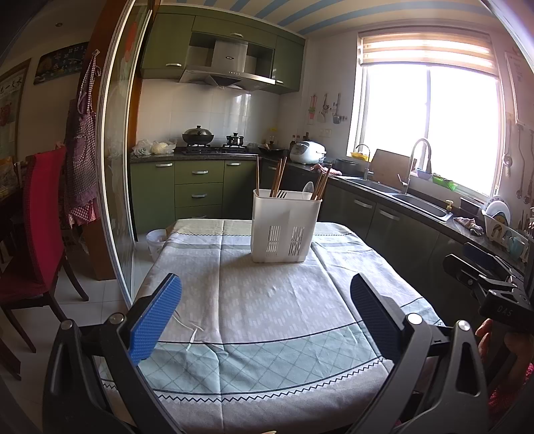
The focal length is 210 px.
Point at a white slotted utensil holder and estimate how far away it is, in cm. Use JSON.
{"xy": [285, 227], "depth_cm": 43.6}
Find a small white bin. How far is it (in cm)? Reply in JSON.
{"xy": [156, 241], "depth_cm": 141.6}
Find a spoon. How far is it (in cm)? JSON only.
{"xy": [307, 189], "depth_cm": 47.6}
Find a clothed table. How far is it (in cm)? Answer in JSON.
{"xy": [267, 300], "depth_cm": 35.5}
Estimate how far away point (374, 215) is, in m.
1.026
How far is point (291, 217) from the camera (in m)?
0.428
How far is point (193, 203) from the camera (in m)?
1.841
